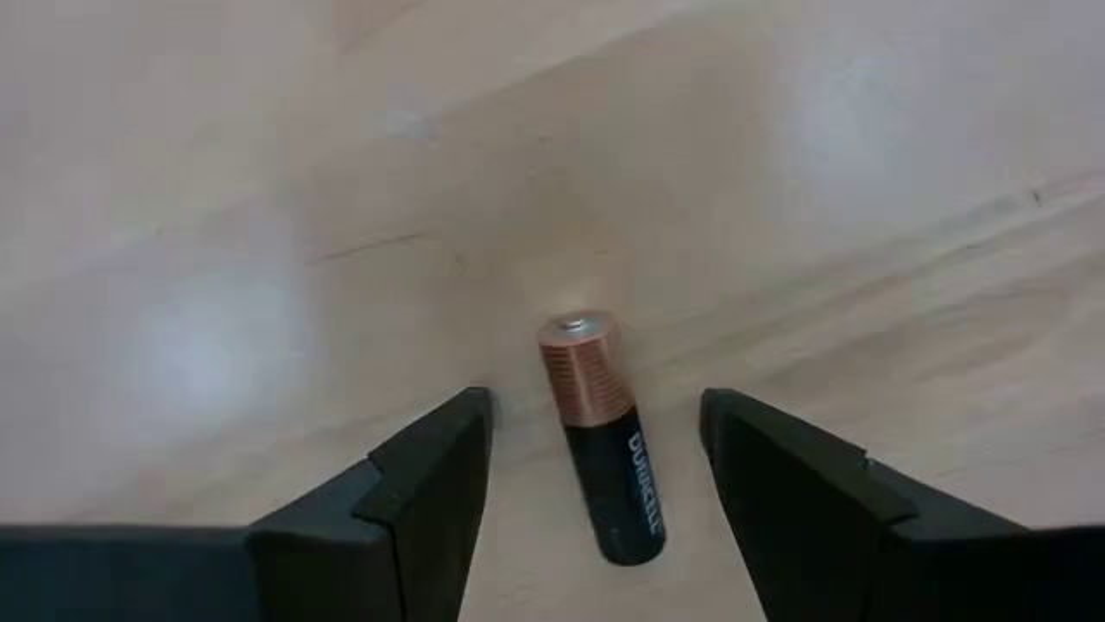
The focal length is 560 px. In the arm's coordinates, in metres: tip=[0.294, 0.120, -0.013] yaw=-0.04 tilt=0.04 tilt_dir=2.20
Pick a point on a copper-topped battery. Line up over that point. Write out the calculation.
Copper-topped battery: pixel (603, 439)
Going straight down, the gripper lands at: (607, 413)
Gap right in the image ≈ -0.001 m
Gap up in the image ≈ 0.000 m
Image right, in the arm's axes = (cos(yaw), sin(yaw)) = (cos(-0.04), sin(-0.04)) = (0.999, -0.040)
Image up, in the arm's axes = (-sin(yaw), cos(yaw)) = (0.040, 0.999)
Move = gap right * image right + gap up * image up = -0.001 * (0.999, -0.040) + 0.000 * (0.040, 0.999) = (-0.001, 0.000) m
Goal = tip + move = (0.294, 0.120) + (-0.001, 0.000) = (0.293, 0.120) m
Distance to move = sqrt((-0.001)^2 + 0.000^2) = 0.001 m
Already lined up (within 0.02 m)? 0.001 < 0.02, so yes
